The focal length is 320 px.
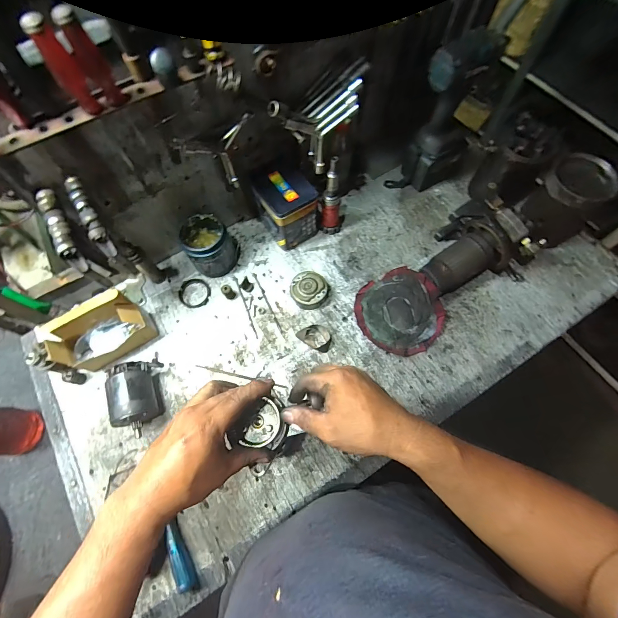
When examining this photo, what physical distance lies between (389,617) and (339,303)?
0.492 meters

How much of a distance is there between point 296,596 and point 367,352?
1.337ft

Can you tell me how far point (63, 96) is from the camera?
37.2 cm

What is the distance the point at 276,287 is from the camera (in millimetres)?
674

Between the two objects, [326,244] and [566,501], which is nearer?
[566,501]

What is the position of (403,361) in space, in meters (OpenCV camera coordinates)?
(0.180, 0.099, 0.613)

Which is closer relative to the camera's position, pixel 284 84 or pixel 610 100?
pixel 284 84

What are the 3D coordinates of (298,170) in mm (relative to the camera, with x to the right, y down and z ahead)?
(-21, -273, 636)

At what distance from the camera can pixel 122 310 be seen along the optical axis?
57.1cm

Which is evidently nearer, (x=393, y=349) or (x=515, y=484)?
(x=515, y=484)

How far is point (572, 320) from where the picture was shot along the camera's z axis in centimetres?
63.8

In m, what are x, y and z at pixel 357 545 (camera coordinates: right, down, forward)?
(0.044, 0.212, 0.288)

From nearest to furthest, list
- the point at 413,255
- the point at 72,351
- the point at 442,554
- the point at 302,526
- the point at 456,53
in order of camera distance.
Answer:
the point at 442,554 < the point at 302,526 < the point at 456,53 < the point at 72,351 < the point at 413,255

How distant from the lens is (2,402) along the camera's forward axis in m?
0.637

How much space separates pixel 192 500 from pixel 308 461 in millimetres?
272

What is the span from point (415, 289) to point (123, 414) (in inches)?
21.76

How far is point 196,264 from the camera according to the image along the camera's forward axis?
66.5cm

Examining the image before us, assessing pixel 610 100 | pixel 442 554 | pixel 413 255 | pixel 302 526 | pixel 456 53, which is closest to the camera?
pixel 442 554

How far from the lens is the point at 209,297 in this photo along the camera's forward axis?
0.671 metres

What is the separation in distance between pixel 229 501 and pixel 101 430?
0.263 metres

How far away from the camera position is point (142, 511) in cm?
29.8

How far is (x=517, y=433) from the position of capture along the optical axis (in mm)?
1766

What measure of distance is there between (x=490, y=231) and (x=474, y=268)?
0.070 meters
